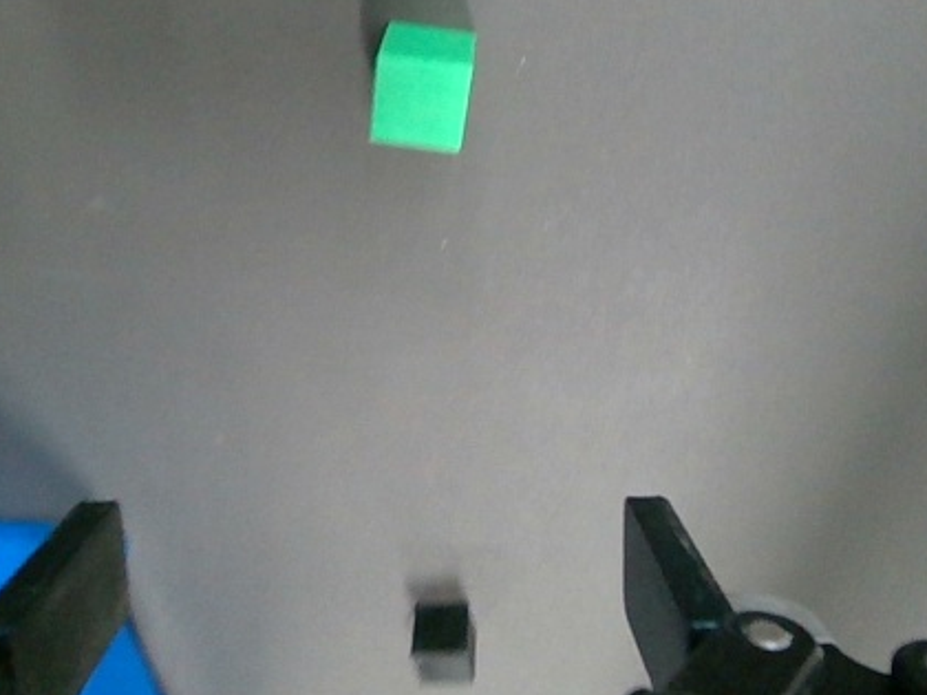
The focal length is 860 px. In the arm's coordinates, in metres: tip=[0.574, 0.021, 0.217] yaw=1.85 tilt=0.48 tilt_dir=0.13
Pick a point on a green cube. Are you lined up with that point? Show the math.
Green cube: at (427, 62)
Spot straight below the gripper: (438, 130)
Gap right in the picture ≈ -0.004 m
Gap up in the picture ≈ 0.026 m
Picture right, in the arm's axes = (cos(yaw), sin(yaw)) = (cos(1.85), sin(1.85)) = (-0.276, 0.961)
Picture up, in the arm's axes = (-sin(yaw), cos(yaw)) = (-0.961, -0.276)
Move = gap right × picture right + gap up × picture up = -0.004 × (-0.276, 0.961) + 0.026 × (-0.961, -0.276) = (-0.024, -0.011) m
Goal = tip + move = (0.574, 0.021) + (-0.024, -0.011) = (0.550, 0.010) m
Distance to move = √((-0.024)² + (-0.011)²) = 0.026 m
Lined up (within 0.02 m)? 0.026 ≥ 0.02, so no
